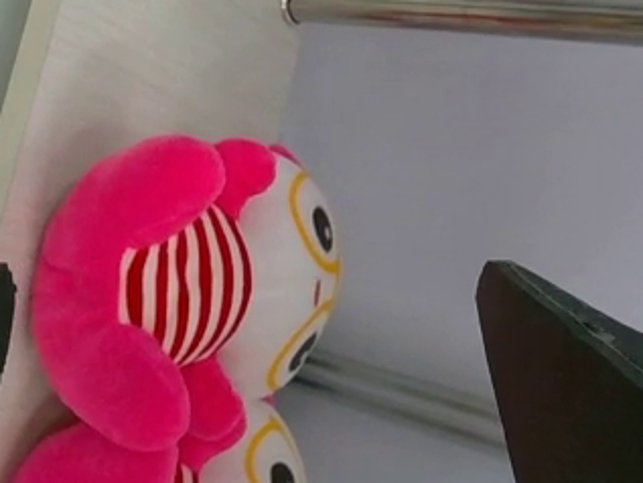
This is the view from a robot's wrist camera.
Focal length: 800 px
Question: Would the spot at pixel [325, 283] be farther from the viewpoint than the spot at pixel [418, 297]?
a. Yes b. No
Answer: b.

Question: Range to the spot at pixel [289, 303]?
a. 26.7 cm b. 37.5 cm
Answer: b.

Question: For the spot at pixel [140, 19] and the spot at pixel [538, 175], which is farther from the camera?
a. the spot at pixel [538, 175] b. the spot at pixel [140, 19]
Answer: a.

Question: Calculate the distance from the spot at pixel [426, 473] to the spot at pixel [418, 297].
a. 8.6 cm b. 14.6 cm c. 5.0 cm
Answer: b.

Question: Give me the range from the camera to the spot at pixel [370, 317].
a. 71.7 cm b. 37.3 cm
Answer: a.

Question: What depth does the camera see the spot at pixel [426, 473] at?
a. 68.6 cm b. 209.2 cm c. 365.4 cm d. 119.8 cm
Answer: a.

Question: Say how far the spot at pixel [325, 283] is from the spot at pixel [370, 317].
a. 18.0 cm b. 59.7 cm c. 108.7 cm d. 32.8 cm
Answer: d.

